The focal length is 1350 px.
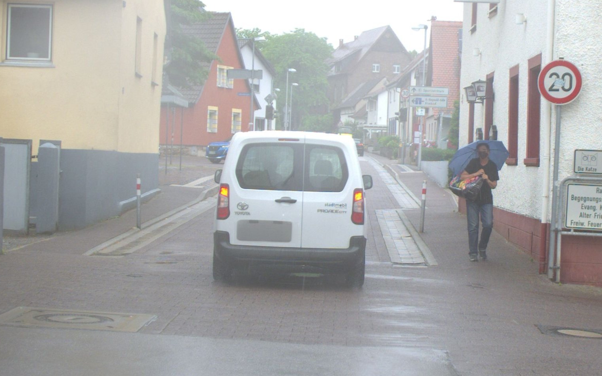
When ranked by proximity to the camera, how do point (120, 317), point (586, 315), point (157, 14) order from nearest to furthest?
point (586, 315), point (120, 317), point (157, 14)

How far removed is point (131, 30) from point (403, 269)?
32.1 ft

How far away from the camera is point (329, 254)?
15058 mm

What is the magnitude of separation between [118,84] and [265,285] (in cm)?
1174

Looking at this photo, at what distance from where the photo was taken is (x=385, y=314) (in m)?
13.6

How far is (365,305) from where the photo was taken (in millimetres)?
14312

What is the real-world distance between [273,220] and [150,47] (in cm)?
1453

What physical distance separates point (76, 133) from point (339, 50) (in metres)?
11.9

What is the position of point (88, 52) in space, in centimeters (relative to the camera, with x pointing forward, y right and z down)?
(2597, -409, -258)

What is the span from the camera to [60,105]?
26005 millimetres

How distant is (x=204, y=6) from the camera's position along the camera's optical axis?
1971 inches

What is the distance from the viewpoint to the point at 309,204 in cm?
1501

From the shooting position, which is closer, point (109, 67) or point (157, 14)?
point (109, 67)

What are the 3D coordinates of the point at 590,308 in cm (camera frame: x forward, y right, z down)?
(737, 158, 65)

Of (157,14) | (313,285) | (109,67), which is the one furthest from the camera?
(157,14)

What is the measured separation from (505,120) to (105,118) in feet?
25.0

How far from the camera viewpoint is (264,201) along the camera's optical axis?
15.0 metres

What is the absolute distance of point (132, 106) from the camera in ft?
85.7

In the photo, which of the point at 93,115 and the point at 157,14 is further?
the point at 157,14

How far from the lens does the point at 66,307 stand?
42.8ft

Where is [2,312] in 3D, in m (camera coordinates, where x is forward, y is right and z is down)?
(12.36, -2.73, 1.14)

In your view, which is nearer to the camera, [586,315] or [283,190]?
[586,315]

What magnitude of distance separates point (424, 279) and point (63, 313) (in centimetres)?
620
